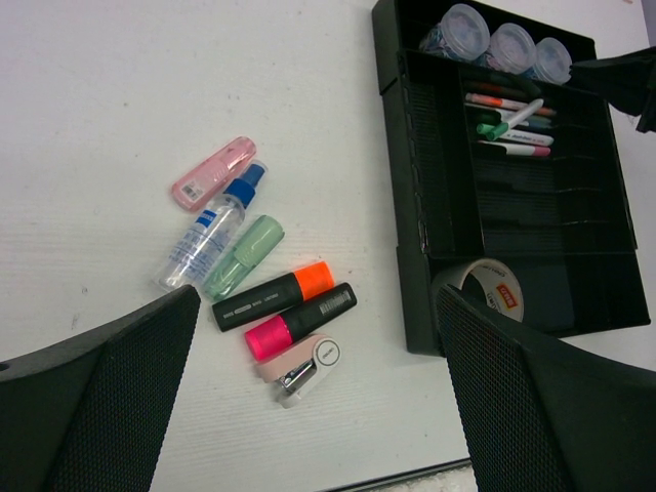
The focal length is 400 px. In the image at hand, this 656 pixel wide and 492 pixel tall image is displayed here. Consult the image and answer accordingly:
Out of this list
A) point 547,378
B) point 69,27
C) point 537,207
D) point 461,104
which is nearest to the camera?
point 547,378

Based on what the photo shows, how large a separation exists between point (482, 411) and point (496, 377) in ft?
0.053

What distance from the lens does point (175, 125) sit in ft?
1.112

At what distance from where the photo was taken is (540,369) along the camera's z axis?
2.96 inches

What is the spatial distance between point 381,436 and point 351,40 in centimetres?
40.4

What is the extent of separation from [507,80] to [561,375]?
1.586 feet

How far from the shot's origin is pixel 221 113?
0.358m

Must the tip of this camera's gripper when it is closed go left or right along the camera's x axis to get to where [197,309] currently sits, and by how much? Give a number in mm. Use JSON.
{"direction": "left", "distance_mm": 45}

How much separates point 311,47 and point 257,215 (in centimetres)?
19.0

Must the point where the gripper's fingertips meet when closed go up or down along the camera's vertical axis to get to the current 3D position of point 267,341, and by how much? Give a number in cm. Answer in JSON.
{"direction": "down", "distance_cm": 5.1}

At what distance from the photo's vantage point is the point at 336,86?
0.412 meters

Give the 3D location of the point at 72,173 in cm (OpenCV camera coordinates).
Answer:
(-20.0, -5.7, 30.1)

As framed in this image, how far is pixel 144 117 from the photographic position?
330mm

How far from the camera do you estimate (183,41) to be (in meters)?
0.355

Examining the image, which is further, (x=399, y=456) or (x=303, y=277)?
(x=399, y=456)

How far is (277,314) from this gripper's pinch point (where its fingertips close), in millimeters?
201

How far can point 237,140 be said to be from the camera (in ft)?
1.153

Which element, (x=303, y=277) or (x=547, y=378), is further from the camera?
(x=303, y=277)

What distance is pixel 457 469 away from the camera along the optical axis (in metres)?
0.388

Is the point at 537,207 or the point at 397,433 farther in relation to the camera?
the point at 537,207

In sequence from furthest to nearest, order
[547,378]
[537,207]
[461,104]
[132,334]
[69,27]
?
1. [537,207]
2. [461,104]
3. [69,27]
4. [132,334]
5. [547,378]

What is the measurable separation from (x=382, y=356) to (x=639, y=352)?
40.0cm

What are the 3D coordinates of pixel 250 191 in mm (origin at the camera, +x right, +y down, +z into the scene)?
(-69, -48, 331)

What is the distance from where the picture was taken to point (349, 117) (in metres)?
0.412

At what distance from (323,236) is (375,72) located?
0.653 ft

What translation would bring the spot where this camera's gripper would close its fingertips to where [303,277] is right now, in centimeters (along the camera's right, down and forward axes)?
(-1.8, 0.0, 19.7)

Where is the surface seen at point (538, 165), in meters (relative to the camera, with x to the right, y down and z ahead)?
(0.263, -0.108, 0.512)
